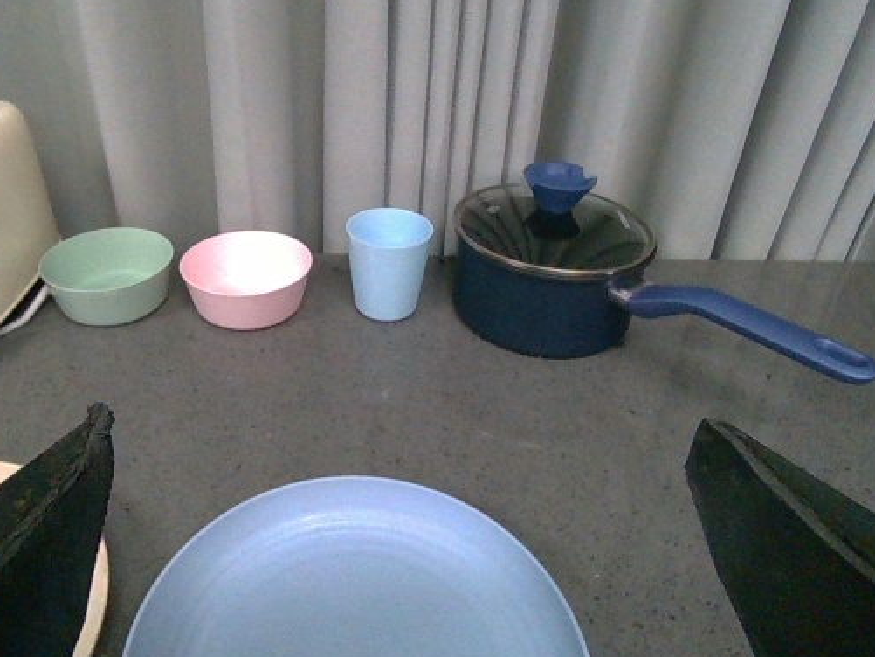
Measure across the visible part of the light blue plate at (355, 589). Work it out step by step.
Actual span ≈ 21.0 cm
Edges: (152, 584), (556, 584)
Span in pixels = 556 − 152 = 404 px
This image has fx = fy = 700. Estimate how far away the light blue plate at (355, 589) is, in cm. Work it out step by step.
Depth = focal length × actual span ÷ span in pixels = 700 × 21.0 ÷ 404 = 36.4 cm
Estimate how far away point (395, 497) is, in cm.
42.3
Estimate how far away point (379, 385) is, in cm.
54.6
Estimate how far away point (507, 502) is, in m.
0.45
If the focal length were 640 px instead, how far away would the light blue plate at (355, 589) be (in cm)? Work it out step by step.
Depth = focal length × actual span ÷ span in pixels = 640 × 21.0 ÷ 404 = 33.3 cm
